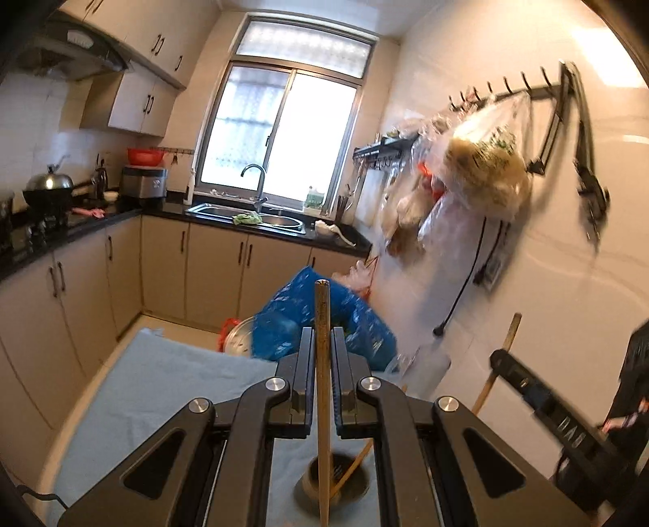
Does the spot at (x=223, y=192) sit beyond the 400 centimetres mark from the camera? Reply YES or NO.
NO
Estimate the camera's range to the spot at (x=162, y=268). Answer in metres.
1.352 metres
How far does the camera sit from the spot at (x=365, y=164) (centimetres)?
162.7 centimetres
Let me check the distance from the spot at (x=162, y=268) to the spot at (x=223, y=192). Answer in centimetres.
81.9 centimetres
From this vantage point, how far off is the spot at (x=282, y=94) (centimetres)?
164.2 centimetres
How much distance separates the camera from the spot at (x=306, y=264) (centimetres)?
145.1 centimetres
